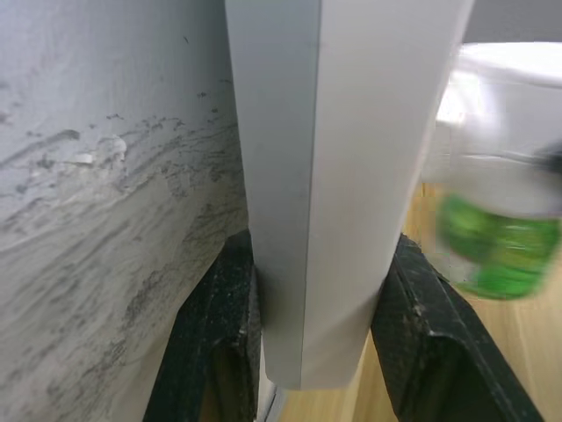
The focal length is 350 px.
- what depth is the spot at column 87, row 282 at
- Looks like 0.068 m.
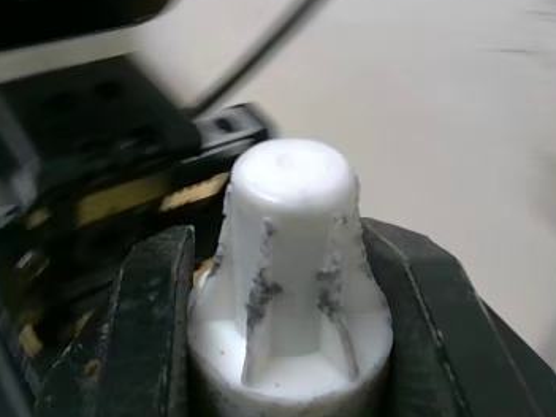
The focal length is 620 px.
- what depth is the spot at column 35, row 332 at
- Looks like 0.137 m.
